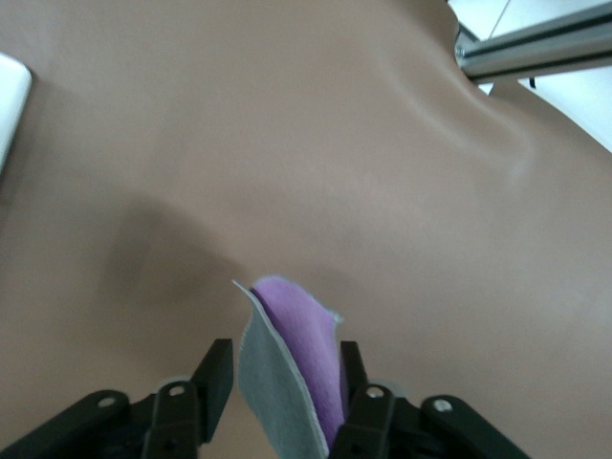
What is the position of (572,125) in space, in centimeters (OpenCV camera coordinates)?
(39.4, -16.2, 55.0)

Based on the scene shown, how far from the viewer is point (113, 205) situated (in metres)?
0.395

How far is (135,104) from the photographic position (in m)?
0.377

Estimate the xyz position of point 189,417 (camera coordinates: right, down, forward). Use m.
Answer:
(-0.032, 0.050, 0.099)

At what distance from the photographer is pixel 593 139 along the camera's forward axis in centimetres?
56.8

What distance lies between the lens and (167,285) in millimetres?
433

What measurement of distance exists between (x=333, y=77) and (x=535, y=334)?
0.546m

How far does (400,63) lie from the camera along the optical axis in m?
0.448

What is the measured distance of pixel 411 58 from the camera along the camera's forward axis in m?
0.450

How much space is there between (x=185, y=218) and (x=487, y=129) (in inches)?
16.21

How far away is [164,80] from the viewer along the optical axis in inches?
14.95

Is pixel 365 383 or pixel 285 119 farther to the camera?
pixel 285 119

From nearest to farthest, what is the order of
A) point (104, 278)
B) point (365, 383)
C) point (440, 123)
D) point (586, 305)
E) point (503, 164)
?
point (365, 383)
point (104, 278)
point (440, 123)
point (503, 164)
point (586, 305)

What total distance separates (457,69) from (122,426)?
510 millimetres

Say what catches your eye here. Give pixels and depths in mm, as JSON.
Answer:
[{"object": "towel", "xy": [292, 373], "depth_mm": 170}]

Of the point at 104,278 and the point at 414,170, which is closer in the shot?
the point at 104,278

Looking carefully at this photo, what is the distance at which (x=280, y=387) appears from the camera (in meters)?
0.177

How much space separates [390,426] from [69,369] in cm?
45.1
